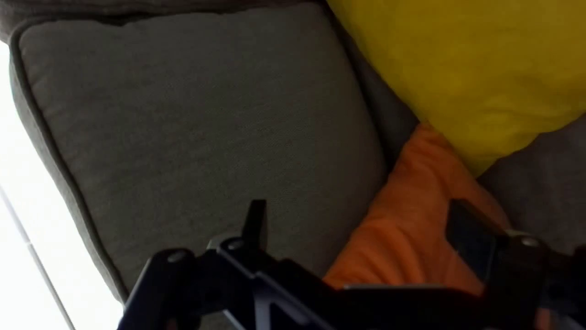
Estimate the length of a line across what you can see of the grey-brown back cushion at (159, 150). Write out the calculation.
Actual size ≈ 46.9 cm
Opposite edges: (45, 166), (373, 123)
Size in the image = √((373 - 45)² + (166 - 123)²) = 331 px
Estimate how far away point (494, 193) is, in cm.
57.9
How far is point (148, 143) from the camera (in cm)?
37.7
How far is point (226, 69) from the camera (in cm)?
43.2
